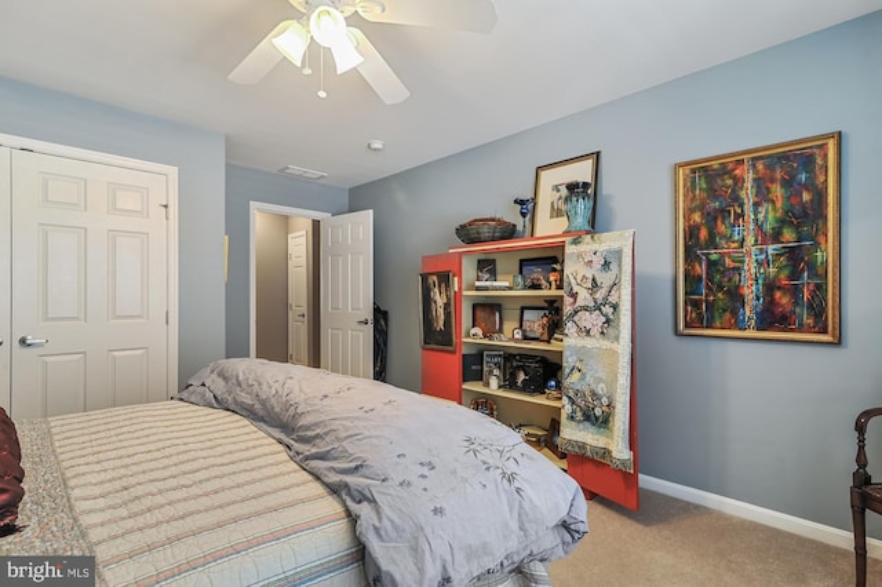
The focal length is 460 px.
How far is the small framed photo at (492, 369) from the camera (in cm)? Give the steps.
Endpoints: (487, 350), (487, 384)
Physical span ≈ 25.9 cm
Span in the image = 384 - 350 = 34 px
Depth = focal length * physical span / span in the image = 460 * 25.9 / 34 = 350.4 cm
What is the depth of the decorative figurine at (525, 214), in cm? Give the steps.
Endpoints: (518, 197), (528, 235)
Physical span ≈ 27.9 cm
Span in the image = sqrt((528 - 518)^2 + (235 - 197)^2) = 39 px
Depth = focal length * physical span / span in the image = 460 * 27.9 / 39 = 329.1 cm
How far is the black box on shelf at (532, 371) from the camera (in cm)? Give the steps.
Endpoints: (505, 369), (560, 369)
Physical span ≈ 38.3 cm
Span in the image = 560 - 505 = 55 px
Depth = focal length * physical span / span in the image = 460 * 38.3 / 55 = 320.3 cm
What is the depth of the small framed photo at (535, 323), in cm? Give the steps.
Endpoints: (536, 306), (536, 340)
Physical span ≈ 24.8 cm
Span in the image = 340 - 306 = 34 px
Depth = focal length * physical span / span in the image = 460 * 24.8 / 34 = 335.5 cm
